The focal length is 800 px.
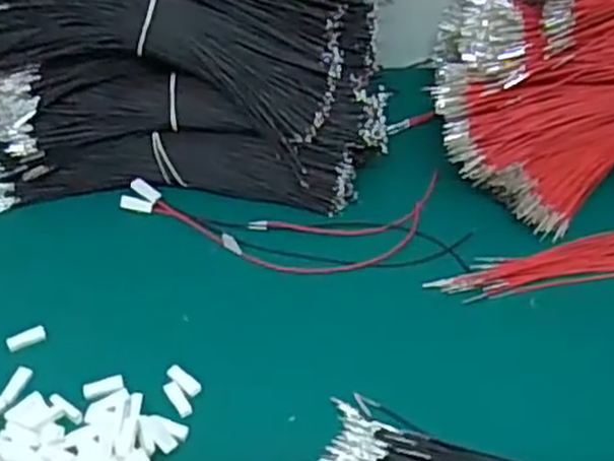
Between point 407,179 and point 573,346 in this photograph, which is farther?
point 407,179

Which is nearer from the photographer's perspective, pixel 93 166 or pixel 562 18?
pixel 562 18

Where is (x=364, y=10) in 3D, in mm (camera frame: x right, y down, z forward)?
(36, -138, 504)

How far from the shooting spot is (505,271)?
1.461 ft

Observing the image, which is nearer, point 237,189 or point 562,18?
point 562,18

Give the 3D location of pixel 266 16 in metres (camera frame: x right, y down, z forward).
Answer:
(-0.024, -0.126, 0.474)

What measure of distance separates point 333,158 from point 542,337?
0.16 m

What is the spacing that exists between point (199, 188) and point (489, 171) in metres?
0.18

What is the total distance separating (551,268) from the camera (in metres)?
0.44

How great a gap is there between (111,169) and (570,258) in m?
0.28

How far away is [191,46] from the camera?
0.48 metres

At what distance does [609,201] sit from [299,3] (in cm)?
22.5

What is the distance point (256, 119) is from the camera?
0.48m

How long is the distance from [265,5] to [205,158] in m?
0.10

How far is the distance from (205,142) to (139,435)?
187 mm

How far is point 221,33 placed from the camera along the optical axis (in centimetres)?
47.3

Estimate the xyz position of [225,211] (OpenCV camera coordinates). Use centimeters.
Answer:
(-5.0, -1.2, 49.3)

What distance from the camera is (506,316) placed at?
43.6 centimetres

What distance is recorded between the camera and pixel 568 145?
1.556 feet

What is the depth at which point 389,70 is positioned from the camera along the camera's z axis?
0.60m

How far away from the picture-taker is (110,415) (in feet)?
1.27
